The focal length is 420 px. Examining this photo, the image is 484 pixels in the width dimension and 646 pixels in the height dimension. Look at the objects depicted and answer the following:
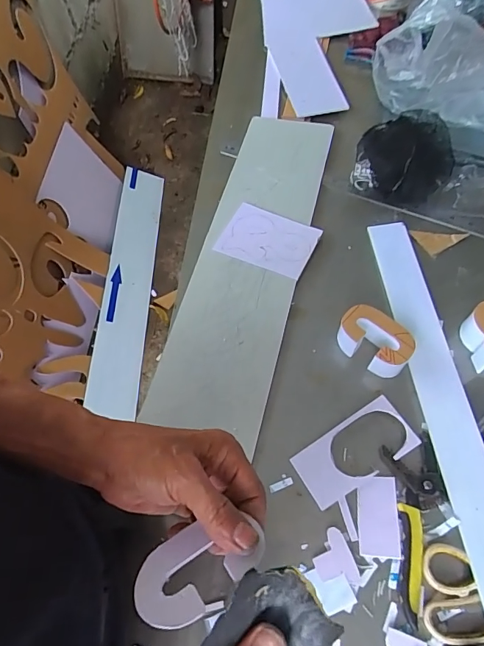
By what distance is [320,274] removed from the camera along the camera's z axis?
56.5 cm

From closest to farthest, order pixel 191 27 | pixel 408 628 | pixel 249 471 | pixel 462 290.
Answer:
pixel 249 471 → pixel 408 628 → pixel 462 290 → pixel 191 27

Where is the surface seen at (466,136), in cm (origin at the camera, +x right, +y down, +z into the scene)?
(34.0, -28.2, 63.3)

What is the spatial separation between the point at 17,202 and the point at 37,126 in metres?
0.33

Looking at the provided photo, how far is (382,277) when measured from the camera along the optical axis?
0.54 meters

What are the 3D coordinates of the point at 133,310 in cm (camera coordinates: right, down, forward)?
(-36.7, -4.1, 141.5)

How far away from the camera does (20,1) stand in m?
1.19

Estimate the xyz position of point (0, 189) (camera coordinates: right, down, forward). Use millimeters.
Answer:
(-634, -350, 1097)

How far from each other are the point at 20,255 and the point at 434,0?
43.07 inches

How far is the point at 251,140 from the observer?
2.241 feet

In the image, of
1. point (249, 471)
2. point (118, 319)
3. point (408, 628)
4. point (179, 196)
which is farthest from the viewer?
point (179, 196)

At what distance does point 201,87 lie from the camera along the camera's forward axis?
6.587 feet

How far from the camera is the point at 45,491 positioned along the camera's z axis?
284mm

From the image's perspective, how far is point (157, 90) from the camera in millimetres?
1965

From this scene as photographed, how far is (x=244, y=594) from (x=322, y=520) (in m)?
0.22

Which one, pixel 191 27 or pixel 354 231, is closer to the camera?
pixel 354 231

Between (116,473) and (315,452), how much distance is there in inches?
9.39

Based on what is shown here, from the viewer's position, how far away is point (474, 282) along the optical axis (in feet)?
1.82

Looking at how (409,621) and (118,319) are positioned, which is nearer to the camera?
(409,621)

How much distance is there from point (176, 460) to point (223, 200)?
17.53 inches

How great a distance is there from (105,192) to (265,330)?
1.23 m

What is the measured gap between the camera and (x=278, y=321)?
52.7 centimetres

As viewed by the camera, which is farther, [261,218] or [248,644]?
[261,218]
